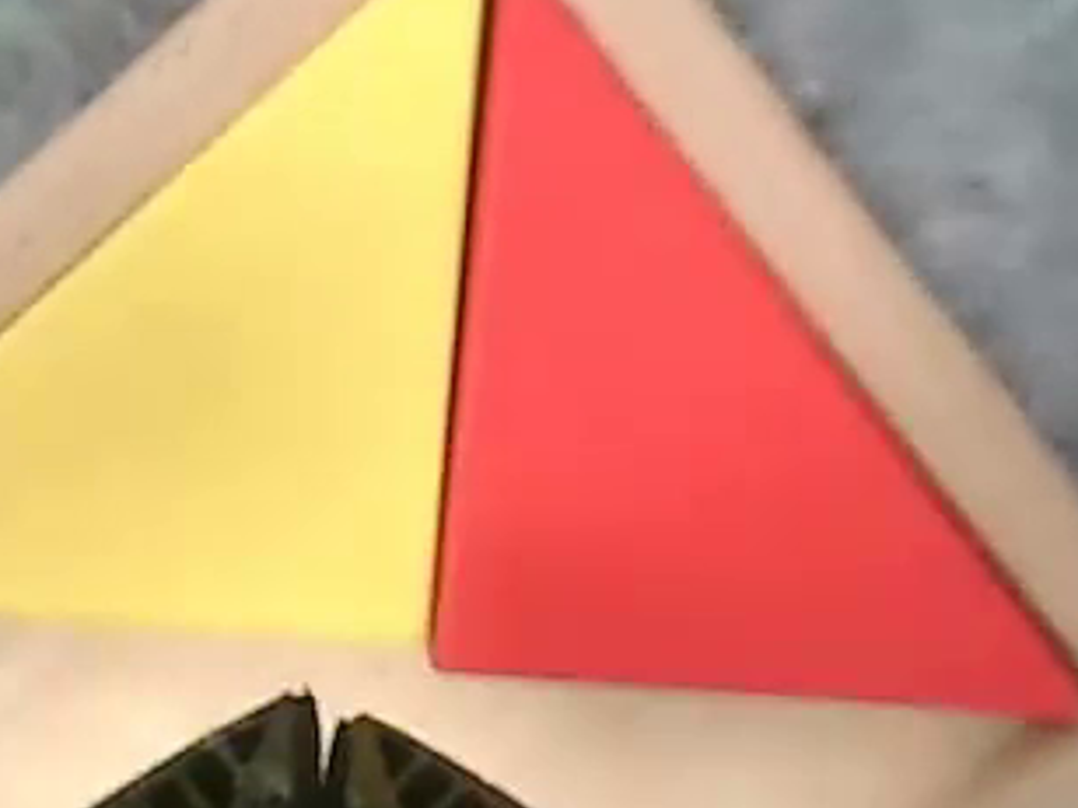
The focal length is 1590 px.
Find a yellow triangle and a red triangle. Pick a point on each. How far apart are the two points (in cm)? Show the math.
Yellow triangle: at (194, 445), depth ≈ 15.2 cm
Red triangle: at (684, 501), depth ≈ 15.4 cm
Offset in the image plane ≈ 4.8 cm
Depth offset = 15.4 − 15.2 = 0.2 cm
Total distance = √(offset in the image plane² + depth offset²) = √(4.8² + 0.2²) = 4.8 cm
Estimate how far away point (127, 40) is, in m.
0.150
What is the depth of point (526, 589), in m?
0.155
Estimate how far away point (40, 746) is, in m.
0.166
